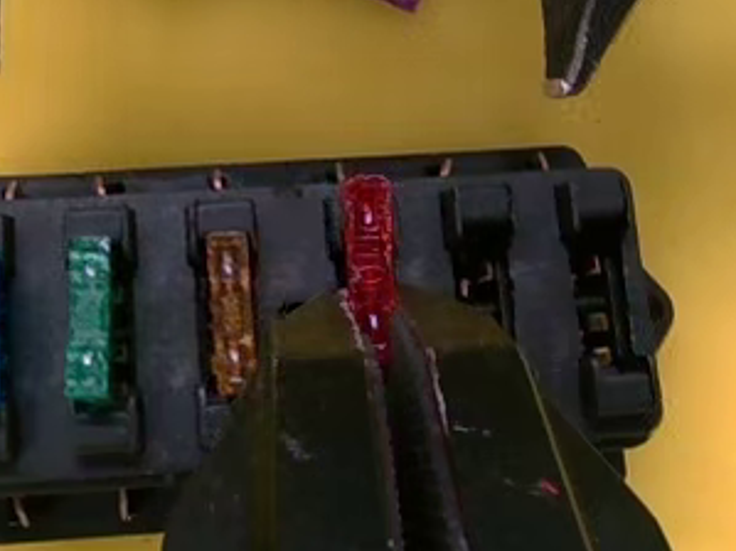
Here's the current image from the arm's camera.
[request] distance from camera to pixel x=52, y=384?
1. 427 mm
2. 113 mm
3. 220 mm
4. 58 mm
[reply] 2
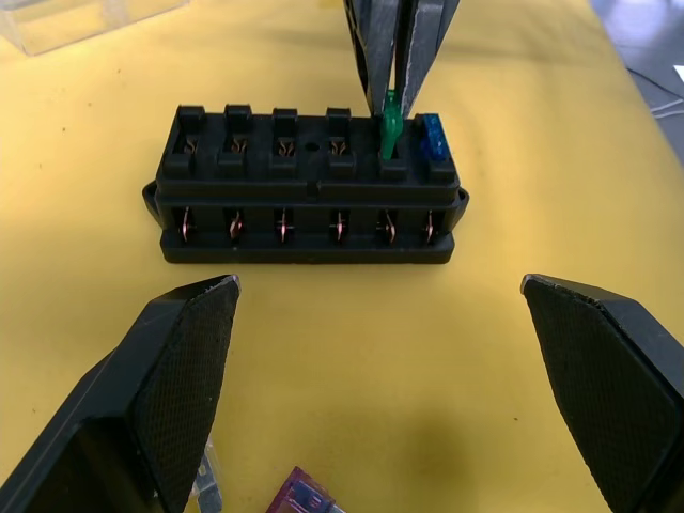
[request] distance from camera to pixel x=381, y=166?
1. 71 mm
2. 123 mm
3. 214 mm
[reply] 2
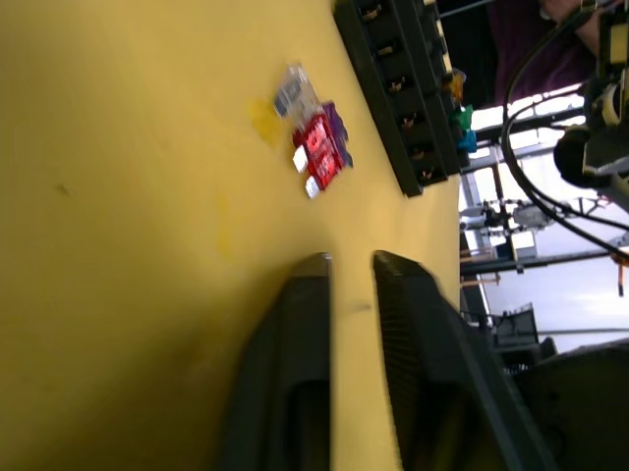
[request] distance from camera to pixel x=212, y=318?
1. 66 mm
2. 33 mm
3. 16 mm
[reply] 1
